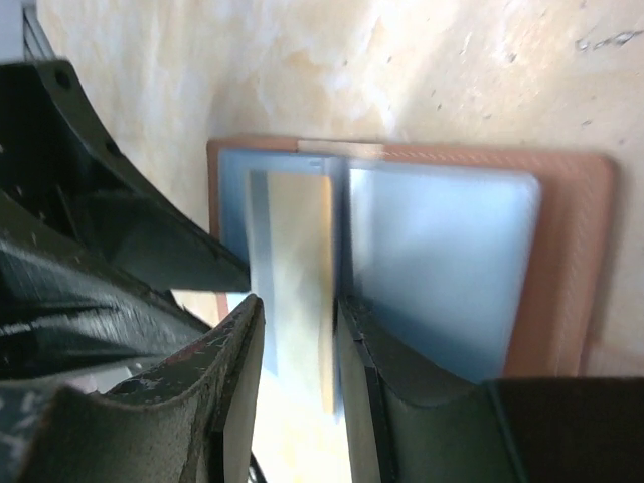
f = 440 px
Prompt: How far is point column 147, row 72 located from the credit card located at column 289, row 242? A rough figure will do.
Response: Just about 17 centimetres.

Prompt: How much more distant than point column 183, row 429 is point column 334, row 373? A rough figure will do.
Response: 10 centimetres.

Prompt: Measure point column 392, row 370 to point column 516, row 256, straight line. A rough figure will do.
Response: Around 4 centimetres, point to point.

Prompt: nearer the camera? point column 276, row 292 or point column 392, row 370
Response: That's point column 392, row 370.

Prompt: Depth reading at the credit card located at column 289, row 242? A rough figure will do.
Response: Looks like 16 centimetres.

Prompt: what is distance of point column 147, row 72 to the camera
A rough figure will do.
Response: Roughly 26 centimetres from the viewpoint.

